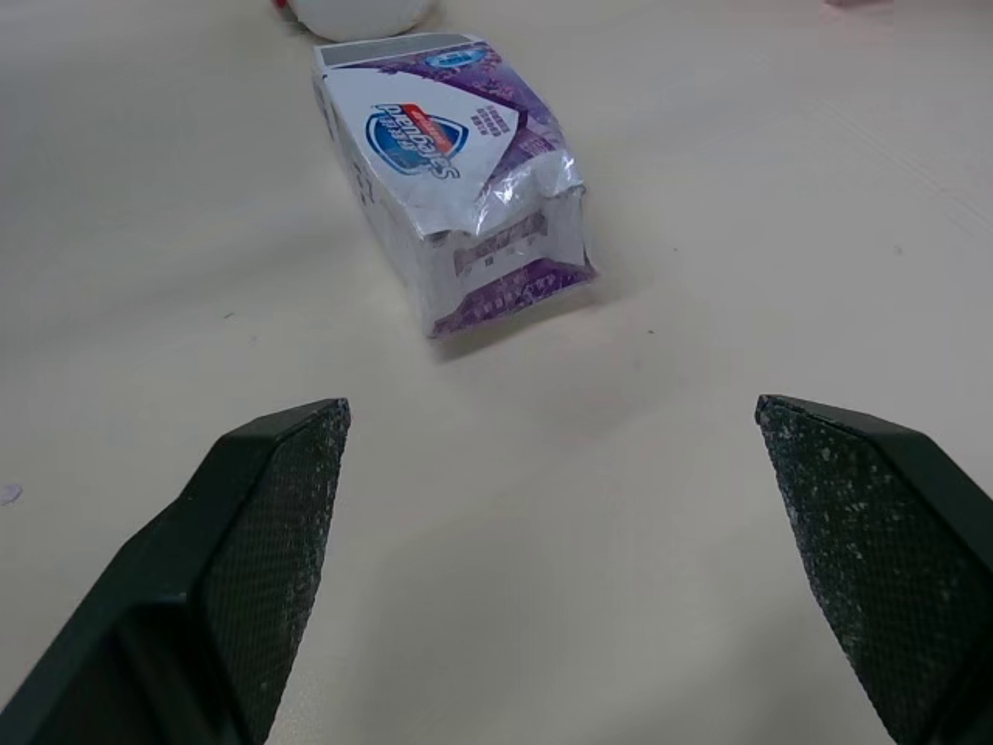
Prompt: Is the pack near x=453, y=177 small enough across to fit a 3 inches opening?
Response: Yep.

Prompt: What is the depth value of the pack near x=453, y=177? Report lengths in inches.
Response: 6.2 inches.

